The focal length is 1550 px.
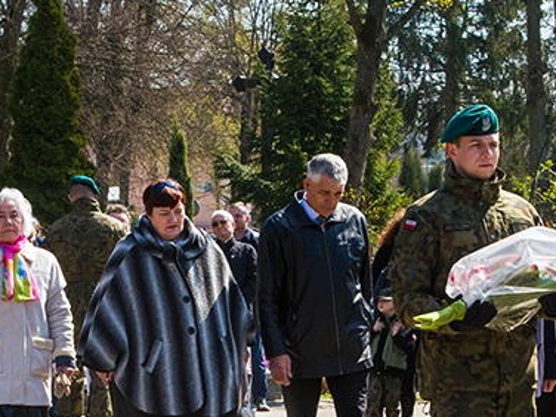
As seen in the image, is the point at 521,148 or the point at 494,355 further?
the point at 521,148

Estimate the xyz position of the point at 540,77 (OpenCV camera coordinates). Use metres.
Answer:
(6.01, -2.99, 35.68)

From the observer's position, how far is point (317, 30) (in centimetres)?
4117

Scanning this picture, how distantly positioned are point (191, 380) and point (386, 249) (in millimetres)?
1326

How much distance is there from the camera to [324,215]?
8.58 meters

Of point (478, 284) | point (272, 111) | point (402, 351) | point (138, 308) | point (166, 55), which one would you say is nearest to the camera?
point (478, 284)

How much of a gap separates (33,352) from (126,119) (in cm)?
2344

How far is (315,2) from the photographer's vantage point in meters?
41.3

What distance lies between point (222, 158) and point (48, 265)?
1321 inches

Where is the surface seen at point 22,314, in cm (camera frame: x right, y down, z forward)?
(-141, 59, 854)

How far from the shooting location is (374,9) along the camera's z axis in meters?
23.7

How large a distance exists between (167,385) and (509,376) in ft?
9.24

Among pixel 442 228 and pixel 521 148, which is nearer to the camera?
pixel 442 228

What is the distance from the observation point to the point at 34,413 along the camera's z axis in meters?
8.43

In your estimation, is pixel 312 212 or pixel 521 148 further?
pixel 521 148

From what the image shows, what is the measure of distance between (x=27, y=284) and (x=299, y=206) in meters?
1.57

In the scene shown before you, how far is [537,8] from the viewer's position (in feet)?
109

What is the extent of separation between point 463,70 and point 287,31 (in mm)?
11861

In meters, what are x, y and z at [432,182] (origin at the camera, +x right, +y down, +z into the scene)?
(6.73, -1.12, 67.53)

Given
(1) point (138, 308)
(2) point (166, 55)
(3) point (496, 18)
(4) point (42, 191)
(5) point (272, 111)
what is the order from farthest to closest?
(3) point (496, 18) → (5) point (272, 111) → (2) point (166, 55) → (4) point (42, 191) → (1) point (138, 308)

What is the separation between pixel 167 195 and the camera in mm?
8493

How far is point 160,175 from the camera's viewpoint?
42583 millimetres

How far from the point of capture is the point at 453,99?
51676 millimetres
